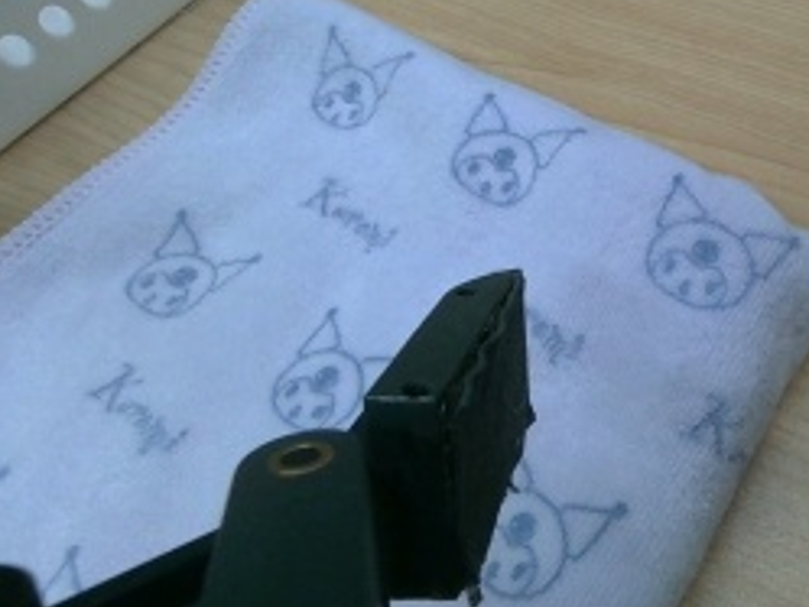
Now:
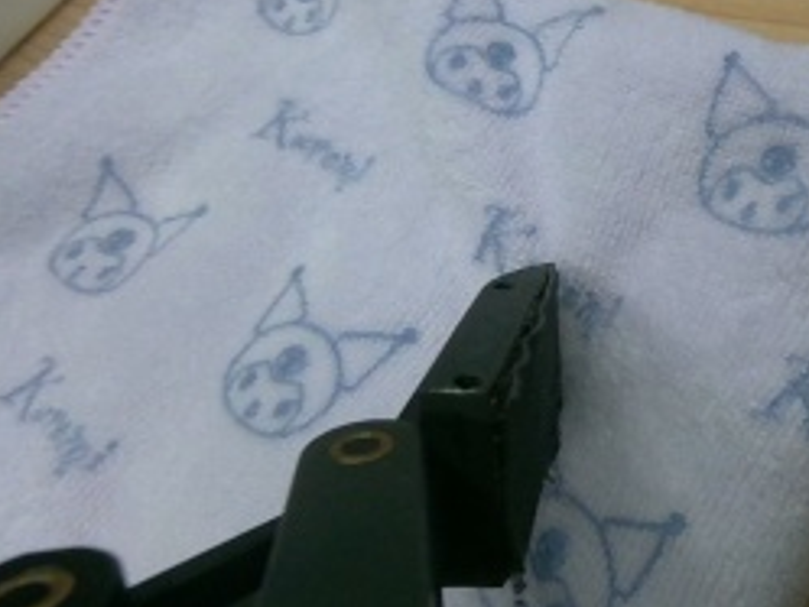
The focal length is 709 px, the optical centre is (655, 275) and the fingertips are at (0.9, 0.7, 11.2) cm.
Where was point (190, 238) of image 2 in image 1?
[245, 279]
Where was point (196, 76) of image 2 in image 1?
[259, 153]
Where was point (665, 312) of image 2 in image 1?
[621, 355]
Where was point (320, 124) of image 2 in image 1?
[355, 200]
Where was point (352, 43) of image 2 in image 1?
[386, 141]
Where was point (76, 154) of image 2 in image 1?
[159, 205]
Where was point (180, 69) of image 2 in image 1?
[247, 147]
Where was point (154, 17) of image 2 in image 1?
[230, 105]
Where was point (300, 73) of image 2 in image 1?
[342, 158]
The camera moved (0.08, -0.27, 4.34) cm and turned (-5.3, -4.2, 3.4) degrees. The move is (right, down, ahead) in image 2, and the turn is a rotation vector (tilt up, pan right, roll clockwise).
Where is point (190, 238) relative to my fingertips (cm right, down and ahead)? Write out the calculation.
Same point in image 1: (245, 279)
Lens distortion: small
Corrected for the turn = (245, 279) rotated by (5.3, 4.2, -3.4) degrees = (310, 236)
Disparity in x = 310 - 190 = 120 px
Pixels from centre = 310 - 655 = -345 px
Depth = (focal length · move right - pixels from centre · move ahead) / disparity = (709 · 0.08 - (-345) · 4.34) / 120 = (56.72 - (-1497.3)) / 120 = 1554.02 / 120 = 13.0 cm
Right of the camera = (x - centre x) · depth / focal length = (190 - 655) · 13.0 / 709 = -8.5 cm
Down from the camera = (y - centre y) · depth / focal length = (238 - 275) · 13.0 / 709 = -0.7 cm
Offset = (right, down, depth) - fingertips = (-8.5, -0.7, 13.0) - (0.9, 0.7, 11.2) = (-9.4, -1.4, 1.8) cm
If I closed now, would that point be between the fingertips? no
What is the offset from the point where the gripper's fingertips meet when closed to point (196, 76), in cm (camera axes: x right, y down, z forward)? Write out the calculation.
Same point in image 1: (259, 153)
Lens distortion: small
Corrected for the turn = (259, 153) rotated by (5.3, 4.2, -3.4) degrees = (310, 112)
Disparity in x = 310 - 196 = 114 px
Pixels from centre = 310 - 655 = -345 px
Depth = (focal length · move right - pixels from centre · move ahead) / disparity = (709 · 0.08 - (-345) · 4.34) / 114 = (56.72 - (-1497.3)) / 114 = 1554.02 / 114 = 13.6 cm
Right of the camera = (x - centre x) · depth / focal length = (196 - 655) · 13.6 / 709 = -8.8 cm
Down from the camera = (y - centre y) · depth / focal length = (76 - 275) · 13.6 / 709 = -3.8 cm
Offset = (right, down, depth) - fingertips = (-8.8, -3.8, 13.6) - (0.9, 0.7, 11.2) = (-9.7, -4.5, 2.4) cm
If I closed now, would that point be between the fingertips? no
